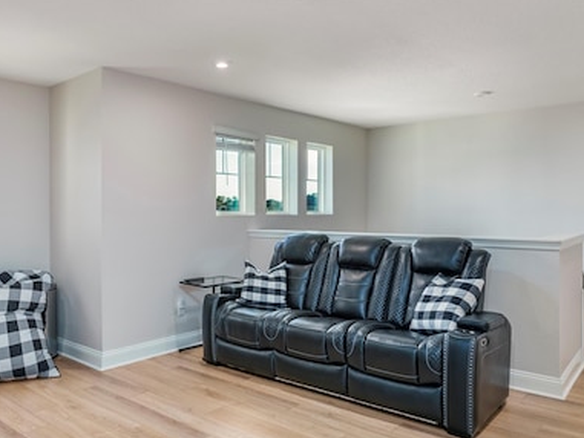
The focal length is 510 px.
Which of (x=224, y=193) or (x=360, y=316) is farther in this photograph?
(x=224, y=193)

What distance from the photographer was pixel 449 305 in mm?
3367

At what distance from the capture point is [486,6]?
3.00m

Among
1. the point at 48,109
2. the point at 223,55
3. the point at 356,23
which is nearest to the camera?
the point at 356,23

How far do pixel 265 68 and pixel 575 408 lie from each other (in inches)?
133

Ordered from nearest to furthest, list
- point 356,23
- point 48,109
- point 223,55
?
point 356,23, point 223,55, point 48,109

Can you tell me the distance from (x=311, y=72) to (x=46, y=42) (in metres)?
2.05

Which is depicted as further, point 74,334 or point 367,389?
point 74,334

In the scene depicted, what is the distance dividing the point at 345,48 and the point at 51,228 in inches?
123

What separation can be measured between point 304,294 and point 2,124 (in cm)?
302

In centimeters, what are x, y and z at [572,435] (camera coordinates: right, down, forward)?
(165, 128, 305)

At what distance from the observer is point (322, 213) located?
21.4 feet

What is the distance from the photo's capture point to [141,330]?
173 inches

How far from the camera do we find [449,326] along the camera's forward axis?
327cm

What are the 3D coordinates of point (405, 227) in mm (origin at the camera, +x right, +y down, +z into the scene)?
(1490, 118, 6821)

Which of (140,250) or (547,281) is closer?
(547,281)

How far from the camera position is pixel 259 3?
9.53 feet

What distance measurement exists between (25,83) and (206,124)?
166cm

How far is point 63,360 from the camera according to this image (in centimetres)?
437

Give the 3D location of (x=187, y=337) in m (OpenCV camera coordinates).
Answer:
(-1.01, 1.15, 4.82)

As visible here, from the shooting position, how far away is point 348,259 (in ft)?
13.8

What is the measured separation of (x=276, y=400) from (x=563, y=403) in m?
1.98

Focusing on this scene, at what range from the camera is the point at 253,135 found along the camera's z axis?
17.9ft
